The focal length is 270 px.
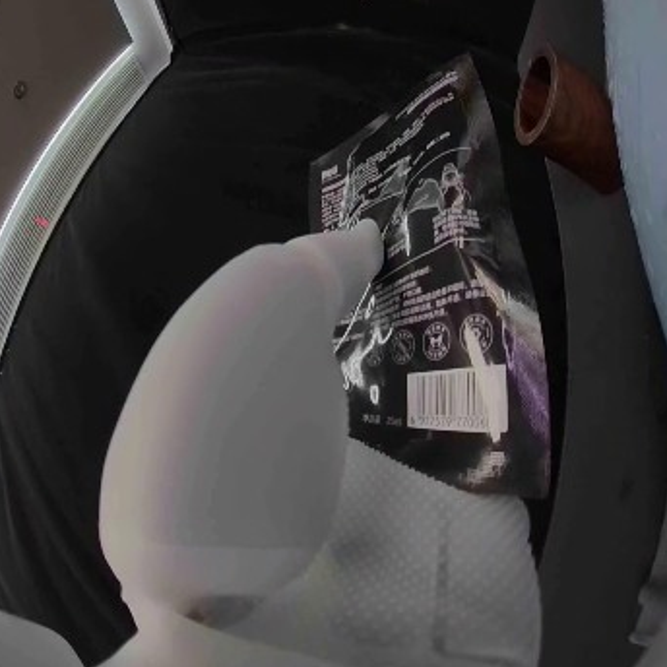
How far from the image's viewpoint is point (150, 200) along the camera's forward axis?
70.0cm

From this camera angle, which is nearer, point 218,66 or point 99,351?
point 99,351

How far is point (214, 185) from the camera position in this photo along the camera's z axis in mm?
697

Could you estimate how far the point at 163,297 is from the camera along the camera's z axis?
614mm

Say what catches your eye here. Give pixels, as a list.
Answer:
- packet [435,301]

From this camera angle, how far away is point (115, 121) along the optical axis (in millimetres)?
821

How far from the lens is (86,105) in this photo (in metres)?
0.667

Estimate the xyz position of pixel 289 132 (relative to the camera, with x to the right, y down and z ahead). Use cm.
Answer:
(-12.9, -51.2, 73.1)

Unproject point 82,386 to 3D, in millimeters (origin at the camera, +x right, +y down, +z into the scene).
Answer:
(-735, 149, 549)

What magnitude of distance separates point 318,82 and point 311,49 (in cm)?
17.3

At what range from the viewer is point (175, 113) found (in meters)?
0.806

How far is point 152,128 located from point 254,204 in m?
0.681

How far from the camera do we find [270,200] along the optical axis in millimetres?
674

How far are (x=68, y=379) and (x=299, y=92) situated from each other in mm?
1117

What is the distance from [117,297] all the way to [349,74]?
3.275ft

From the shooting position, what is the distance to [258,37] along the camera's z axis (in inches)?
32.08

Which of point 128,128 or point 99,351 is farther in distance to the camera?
point 128,128
